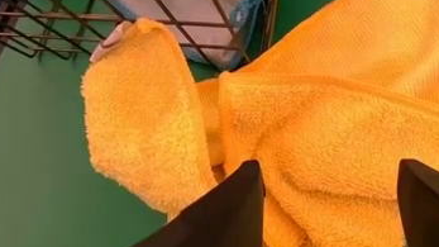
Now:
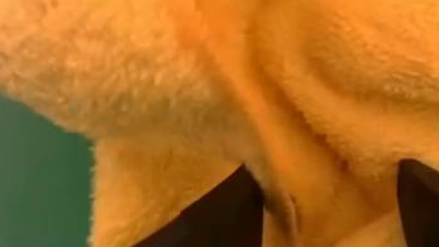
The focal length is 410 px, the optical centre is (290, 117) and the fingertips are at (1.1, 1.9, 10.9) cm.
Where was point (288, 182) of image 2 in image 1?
[270, 241]
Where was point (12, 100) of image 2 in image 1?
[130, 192]
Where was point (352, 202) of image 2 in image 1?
out of view
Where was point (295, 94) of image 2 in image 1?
[275, 191]
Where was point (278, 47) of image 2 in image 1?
[266, 166]
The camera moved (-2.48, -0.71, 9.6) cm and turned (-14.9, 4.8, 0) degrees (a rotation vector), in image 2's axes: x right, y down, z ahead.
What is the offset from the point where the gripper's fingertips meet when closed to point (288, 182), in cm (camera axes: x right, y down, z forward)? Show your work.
Same point in image 1: (270, 241)
Lens distortion: small
Corrected for the turn = (270, 241) rotated by (14.9, -4.8, 0) degrees = (237, 131)
Shift in x = 237 - 288 = -51 px
Pixels from centre = 237 - 290 = -53 px
Depth = (focal length * move right - pixels from centre * move ahead) / shift = (410 * (-2.48) - (-53) * 9.6) / (-51) = (-1016.8 - (-508.8)) / (-51) = -508 / (-51) = 10.0 cm
Right of the camera = (x - centre x) * depth / focal length = (288 - 290) * 10.0 / 410 = 0.0 cm
Down from the camera = (y - centre y) * depth / focal length = (182 - 117) * 10.0 / 410 = 1.6 cm
Offset = (right, down, depth) - fingertips = (0.0, 1.6, 10.0) - (1.1, 1.9, 10.9) = (-1.1, -0.3, -0.9) cm
Between the fingers? yes
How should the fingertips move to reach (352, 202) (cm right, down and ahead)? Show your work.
Same point in image 1: out of view, so can't triangulate
Estimated depth ~ 10.9 cm
Right of the camera = (x - centre x) * depth / focal length = (352 - 290) * 10.9 / 410 = 1.6 cm
Down from the camera = (y - centre y) * depth / focal length = (202 - 117) * 10.9 / 410 = 2.3 cm
Offset = (right, down, depth) - fingertips = (1.6, 2.3, 10.9) - (1.1, 1.9, 10.9) = (0.5, 0.4, 0.0) cm
Between the fingers? yes
